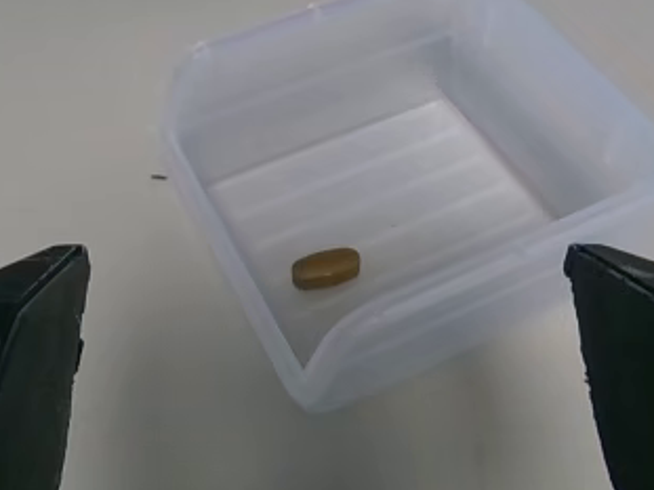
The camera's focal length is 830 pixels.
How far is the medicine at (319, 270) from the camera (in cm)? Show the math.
True size: about 1.8 cm
Opposite edges: (291, 276), (361, 262)
Size in the image = sqrt((361 - 291)^2 + (276 - 262)^2) = 71 px
Distance from the camera = focal length * true size / size in the image = 830 * 1.8 / 71 = 21.0 cm
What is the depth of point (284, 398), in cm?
20.0
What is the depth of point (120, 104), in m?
0.263
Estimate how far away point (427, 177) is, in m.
0.236
